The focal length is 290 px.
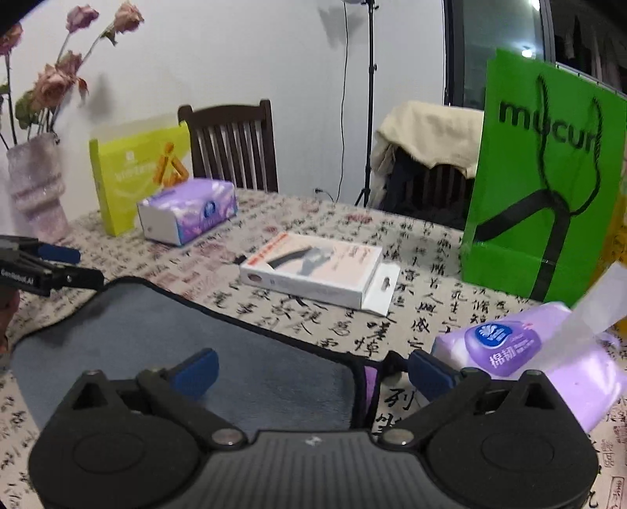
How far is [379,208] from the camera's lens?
120.3cm

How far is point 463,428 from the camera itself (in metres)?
0.05

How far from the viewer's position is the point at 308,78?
1170mm

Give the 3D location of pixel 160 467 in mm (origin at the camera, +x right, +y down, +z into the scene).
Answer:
(-29, 35, 41)

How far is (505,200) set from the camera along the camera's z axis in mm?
252

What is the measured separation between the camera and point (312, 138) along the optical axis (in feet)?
4.40

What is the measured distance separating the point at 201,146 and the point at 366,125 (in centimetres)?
97.9

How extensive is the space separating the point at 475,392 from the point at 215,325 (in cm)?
21.3

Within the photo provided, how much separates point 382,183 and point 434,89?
2.595 ft

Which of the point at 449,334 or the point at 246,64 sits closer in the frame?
the point at 449,334

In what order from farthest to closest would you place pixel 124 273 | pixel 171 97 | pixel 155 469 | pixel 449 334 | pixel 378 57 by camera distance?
1. pixel 378 57
2. pixel 171 97
3. pixel 124 273
4. pixel 449 334
5. pixel 155 469

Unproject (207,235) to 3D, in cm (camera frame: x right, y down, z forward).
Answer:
(-16.3, -7.0, 41.7)

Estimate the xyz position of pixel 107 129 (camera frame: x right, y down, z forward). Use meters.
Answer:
(-0.552, -0.407, 0.547)

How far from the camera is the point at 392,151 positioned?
1031mm

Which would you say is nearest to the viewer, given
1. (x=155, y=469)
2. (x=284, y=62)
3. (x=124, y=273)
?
(x=155, y=469)

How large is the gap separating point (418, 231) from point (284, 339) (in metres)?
0.30

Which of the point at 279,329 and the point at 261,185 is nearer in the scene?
the point at 279,329

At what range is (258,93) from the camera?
3.169ft

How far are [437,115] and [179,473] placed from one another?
1209 mm

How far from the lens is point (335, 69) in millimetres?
1287

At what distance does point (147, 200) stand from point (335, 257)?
296 millimetres

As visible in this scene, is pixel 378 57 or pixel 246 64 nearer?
pixel 246 64

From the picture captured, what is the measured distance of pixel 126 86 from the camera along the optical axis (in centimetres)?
53.5
